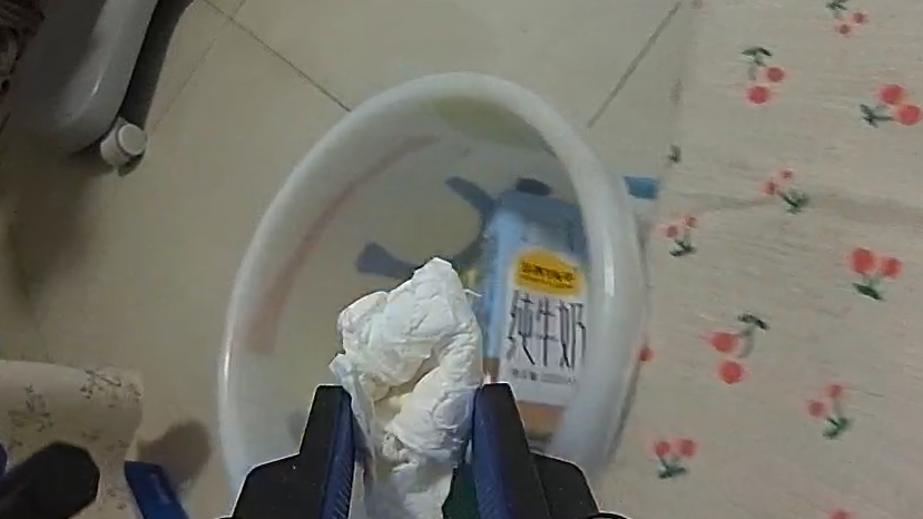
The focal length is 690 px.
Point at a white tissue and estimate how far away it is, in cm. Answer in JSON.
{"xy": [409, 365], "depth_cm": 12.9}
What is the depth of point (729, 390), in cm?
15.8
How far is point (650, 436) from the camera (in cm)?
16.8
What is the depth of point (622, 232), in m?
0.179
